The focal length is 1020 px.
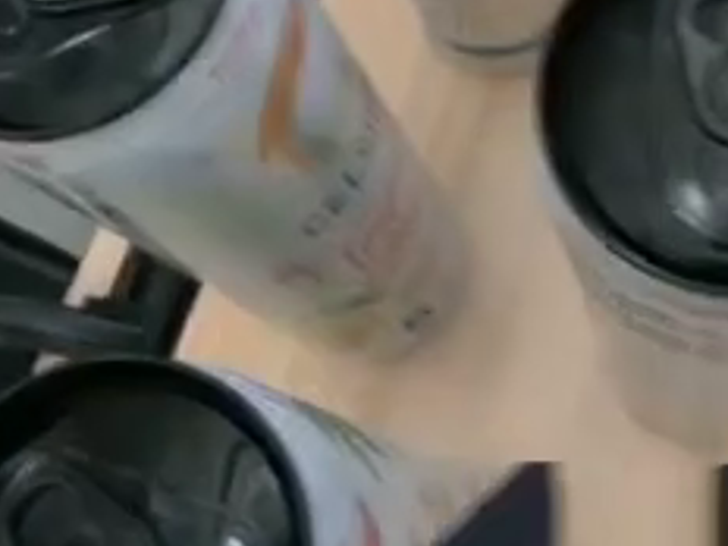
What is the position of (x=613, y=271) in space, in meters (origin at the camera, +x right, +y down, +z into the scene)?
(0.032, 0.000, 0.126)

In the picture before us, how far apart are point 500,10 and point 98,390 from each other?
0.177m

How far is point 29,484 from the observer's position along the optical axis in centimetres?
12.5

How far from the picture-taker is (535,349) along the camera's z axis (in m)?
0.265

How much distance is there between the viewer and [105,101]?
15.3 centimetres

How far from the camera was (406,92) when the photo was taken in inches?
11.87

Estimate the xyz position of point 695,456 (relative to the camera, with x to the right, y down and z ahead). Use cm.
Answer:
(8.3, 4.6, 24.4)

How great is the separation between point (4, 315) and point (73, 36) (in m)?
0.207

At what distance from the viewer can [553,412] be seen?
258 mm

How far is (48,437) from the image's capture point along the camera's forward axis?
12.9 cm

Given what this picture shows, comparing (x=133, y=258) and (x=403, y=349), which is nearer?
(x=403, y=349)

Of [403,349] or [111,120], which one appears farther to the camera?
[403,349]

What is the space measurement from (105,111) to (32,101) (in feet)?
0.038

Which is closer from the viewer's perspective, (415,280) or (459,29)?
(415,280)

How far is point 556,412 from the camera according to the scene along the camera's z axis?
258 mm

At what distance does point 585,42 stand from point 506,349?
0.143m

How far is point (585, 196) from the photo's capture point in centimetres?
12.7
